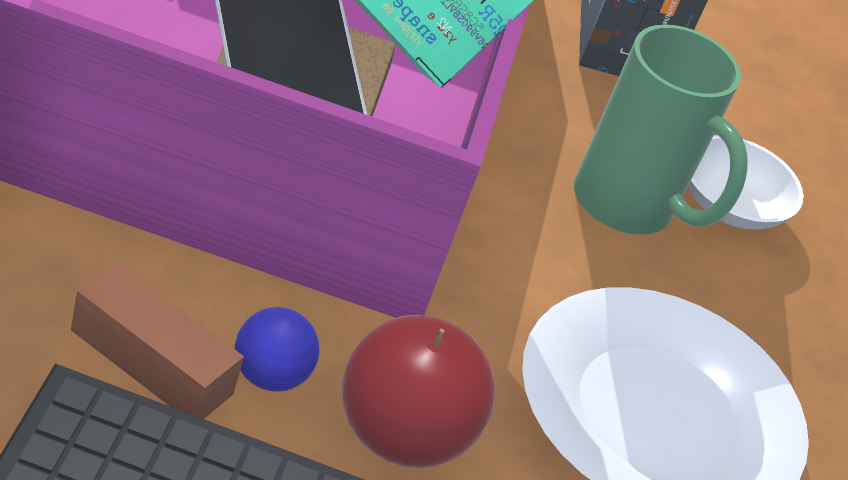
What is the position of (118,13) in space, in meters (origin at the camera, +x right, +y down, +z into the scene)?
(-0.190, -0.141, 1.019)

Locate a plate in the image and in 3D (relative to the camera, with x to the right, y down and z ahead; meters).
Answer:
(660, 391), at (0.130, 0.084, 0.904)

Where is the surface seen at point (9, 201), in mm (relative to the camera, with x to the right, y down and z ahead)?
(-224, -21, 885)

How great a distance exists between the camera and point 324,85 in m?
0.922

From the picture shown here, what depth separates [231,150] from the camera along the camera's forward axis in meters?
0.845

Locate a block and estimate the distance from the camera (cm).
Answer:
[156,342], 80.2 cm

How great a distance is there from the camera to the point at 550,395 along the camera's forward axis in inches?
34.23

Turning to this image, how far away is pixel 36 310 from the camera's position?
2.741ft

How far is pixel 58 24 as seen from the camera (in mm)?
816

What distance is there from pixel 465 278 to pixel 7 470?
11.67 inches

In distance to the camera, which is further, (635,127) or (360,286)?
(635,127)

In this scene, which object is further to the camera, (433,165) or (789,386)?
(789,386)

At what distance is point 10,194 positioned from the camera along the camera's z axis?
34.99 inches

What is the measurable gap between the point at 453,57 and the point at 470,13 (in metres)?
0.026

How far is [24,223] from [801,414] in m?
0.436

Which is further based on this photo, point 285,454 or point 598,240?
point 598,240

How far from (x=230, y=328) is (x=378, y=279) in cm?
8.4

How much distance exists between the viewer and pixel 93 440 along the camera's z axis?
766 millimetres

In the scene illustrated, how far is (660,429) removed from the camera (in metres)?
0.884
